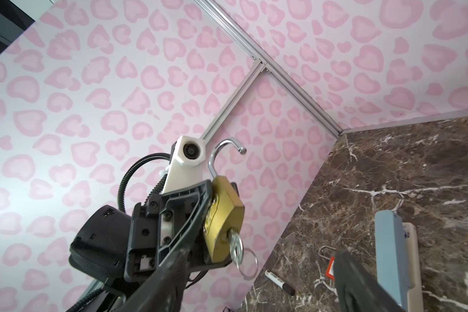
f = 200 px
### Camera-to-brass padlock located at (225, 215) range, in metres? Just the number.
0.140

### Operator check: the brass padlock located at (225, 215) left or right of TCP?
left

